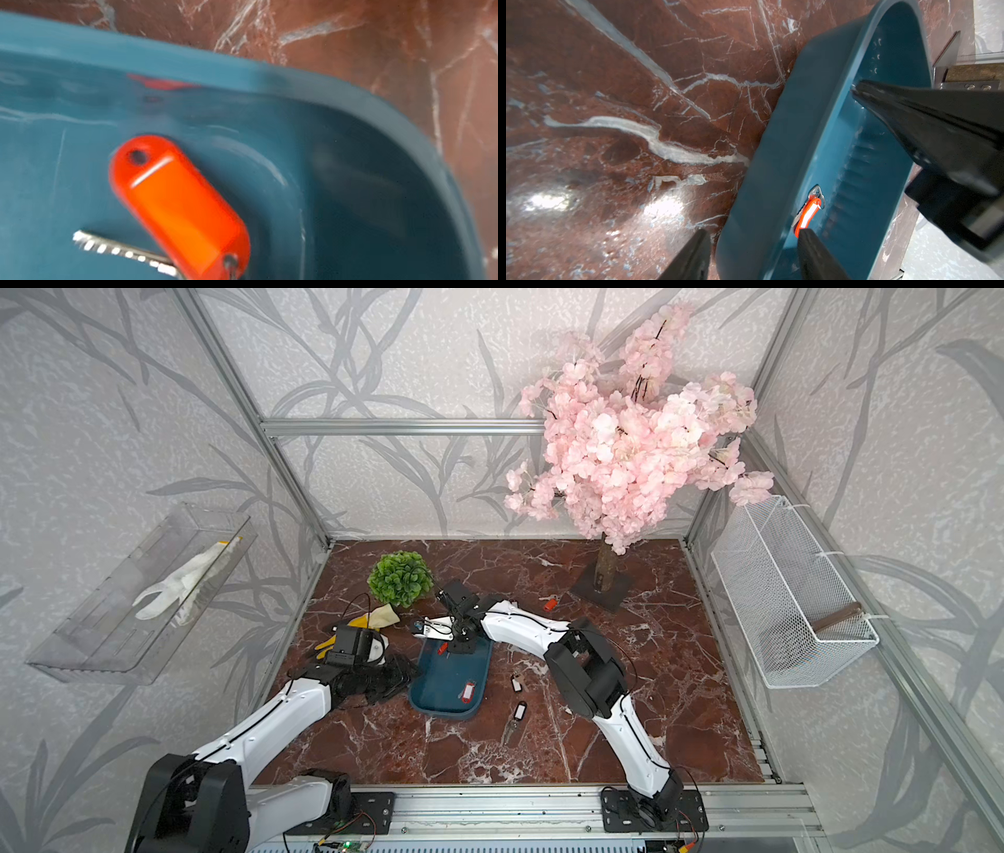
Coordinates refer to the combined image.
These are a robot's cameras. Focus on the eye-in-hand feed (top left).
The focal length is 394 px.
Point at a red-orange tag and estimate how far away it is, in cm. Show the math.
Position in the image: (179, 208)
Opposite edges: (125, 143), (237, 278)
Span in the image = sqrt((237 - 125)**2 + (278 - 143)**2) = 175 px
Real span ~ 5.0 cm
Depth = focal length * real span / span in the image = 394 * 5.0 / 175 = 11.3 cm
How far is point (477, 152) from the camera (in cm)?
17.1
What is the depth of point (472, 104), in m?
0.170
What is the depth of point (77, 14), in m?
0.125
